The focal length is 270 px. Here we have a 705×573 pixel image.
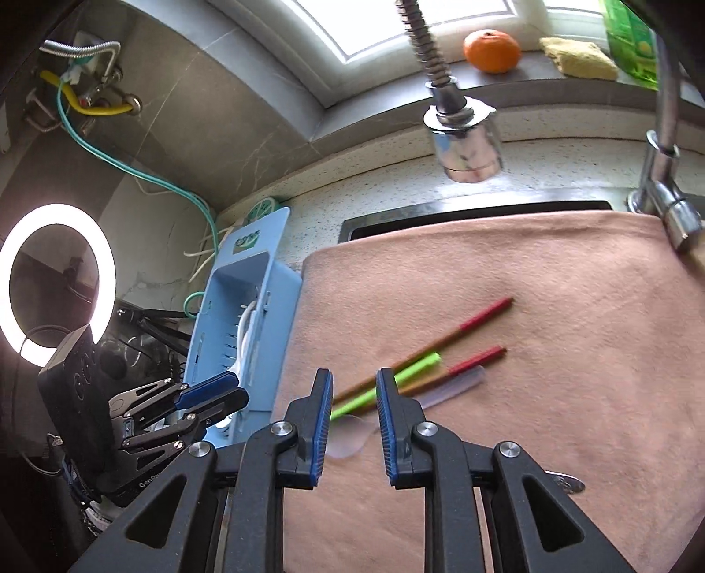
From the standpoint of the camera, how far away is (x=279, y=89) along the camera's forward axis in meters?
0.306

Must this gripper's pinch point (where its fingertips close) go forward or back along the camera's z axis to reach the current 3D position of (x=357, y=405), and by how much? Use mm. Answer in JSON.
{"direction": "forward", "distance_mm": 90}

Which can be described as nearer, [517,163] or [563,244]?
[563,244]

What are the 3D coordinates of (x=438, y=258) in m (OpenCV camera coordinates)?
(0.075, -0.043, 0.232)

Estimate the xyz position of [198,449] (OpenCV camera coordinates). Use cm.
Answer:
(-4.8, 4.4, 6.5)

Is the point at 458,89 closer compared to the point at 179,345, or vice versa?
the point at 458,89

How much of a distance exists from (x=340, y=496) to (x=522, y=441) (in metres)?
0.160

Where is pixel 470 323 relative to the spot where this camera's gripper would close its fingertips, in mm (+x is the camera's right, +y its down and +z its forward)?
(86, -23, 63)

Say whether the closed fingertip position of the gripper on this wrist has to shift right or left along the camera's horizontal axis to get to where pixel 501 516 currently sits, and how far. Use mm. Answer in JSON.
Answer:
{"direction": "right", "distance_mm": 38}

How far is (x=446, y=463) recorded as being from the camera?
0.205 ft

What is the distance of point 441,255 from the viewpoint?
0.231m

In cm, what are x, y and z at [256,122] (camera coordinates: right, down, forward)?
(-15.0, -28.2, 32.9)

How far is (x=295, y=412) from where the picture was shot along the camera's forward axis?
0.297ft

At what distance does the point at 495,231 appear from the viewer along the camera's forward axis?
20.2 cm

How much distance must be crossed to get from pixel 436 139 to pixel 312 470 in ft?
0.598

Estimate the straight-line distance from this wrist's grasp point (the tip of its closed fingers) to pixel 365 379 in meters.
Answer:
0.108

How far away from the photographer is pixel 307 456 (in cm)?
7.0

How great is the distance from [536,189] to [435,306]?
18.5cm

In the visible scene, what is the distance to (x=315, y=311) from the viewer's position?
0.958 feet

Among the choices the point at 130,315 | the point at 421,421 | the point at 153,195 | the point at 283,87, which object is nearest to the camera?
the point at 421,421

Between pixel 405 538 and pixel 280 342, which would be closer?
pixel 405 538

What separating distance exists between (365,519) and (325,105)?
58.4 centimetres

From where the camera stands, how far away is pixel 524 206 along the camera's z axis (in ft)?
0.763

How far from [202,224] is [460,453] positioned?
0.678m

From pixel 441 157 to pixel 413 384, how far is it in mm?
167

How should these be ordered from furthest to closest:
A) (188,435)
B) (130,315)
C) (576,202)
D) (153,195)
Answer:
1. (153,195)
2. (130,315)
3. (576,202)
4. (188,435)

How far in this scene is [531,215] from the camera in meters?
0.183
